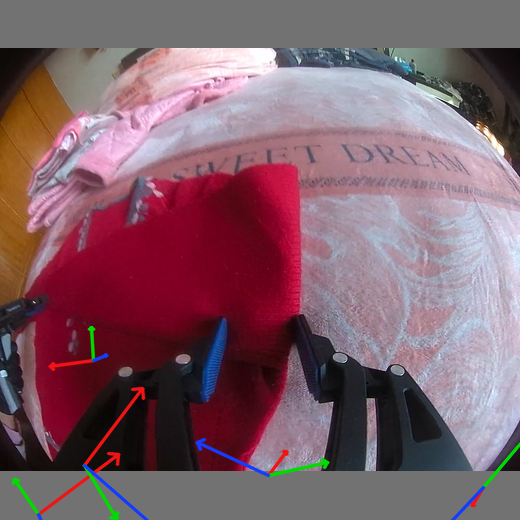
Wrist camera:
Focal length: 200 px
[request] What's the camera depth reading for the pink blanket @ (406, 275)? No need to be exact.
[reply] Estimated at 0.11 m.
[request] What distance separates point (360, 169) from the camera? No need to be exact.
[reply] The camera is 0.16 m from point (360, 169).
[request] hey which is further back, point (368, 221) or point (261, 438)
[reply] Point (368, 221), I'd say.
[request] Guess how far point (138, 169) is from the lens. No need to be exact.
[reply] Approximately 0.27 m.
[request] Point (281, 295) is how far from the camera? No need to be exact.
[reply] Close to 0.12 m.
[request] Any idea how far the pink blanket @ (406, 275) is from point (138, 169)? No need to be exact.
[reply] That's roughly 0.40 m.
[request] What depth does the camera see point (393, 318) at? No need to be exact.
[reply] 0.10 m or so.
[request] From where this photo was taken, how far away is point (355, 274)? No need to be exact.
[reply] About 0.12 m.
